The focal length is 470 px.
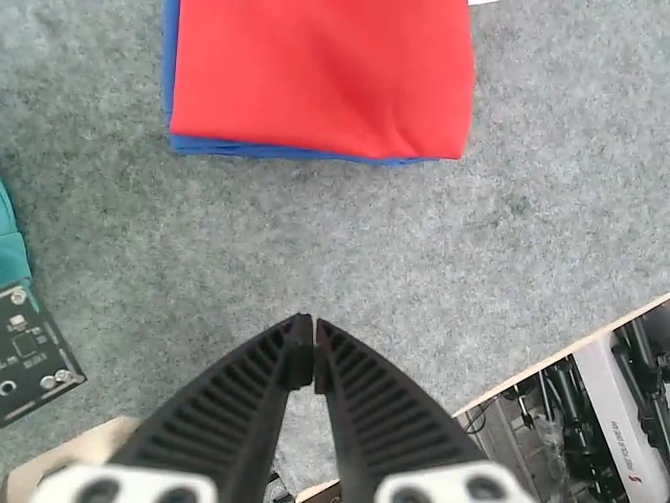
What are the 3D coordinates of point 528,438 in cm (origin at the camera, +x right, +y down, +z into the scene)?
(45.6, 46.5, 118.3)

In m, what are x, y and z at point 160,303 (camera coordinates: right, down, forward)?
(-0.100, 0.028, 0.257)

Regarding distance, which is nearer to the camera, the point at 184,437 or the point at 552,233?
the point at 184,437

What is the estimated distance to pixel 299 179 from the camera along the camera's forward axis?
0.264 metres

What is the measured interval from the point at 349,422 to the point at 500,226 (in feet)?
0.742

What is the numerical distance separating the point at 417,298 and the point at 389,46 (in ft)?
0.467

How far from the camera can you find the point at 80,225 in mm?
245

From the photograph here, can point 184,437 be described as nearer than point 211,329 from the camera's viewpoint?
Yes

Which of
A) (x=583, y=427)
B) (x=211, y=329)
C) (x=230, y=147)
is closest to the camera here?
(x=230, y=147)

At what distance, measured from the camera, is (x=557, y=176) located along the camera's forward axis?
0.968 feet

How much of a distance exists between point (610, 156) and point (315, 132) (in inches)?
7.77

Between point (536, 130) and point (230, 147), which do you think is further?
point (536, 130)

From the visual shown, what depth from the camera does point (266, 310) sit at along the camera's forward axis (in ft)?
0.881

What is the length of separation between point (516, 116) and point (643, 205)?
10.7 centimetres

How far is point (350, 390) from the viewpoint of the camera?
10.2 centimetres

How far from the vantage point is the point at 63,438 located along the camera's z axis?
0.255m

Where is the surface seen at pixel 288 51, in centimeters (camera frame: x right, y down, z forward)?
(-2.6, -9.2, 21.8)

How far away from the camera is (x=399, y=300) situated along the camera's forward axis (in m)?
0.285

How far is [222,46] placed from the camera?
0.214 metres

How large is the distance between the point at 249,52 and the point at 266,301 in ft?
0.425

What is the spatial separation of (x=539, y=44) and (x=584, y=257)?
0.441 ft

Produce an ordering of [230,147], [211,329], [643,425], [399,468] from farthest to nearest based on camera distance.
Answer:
1. [643,425]
2. [211,329]
3. [230,147]
4. [399,468]

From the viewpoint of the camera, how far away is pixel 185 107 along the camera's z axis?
213 millimetres
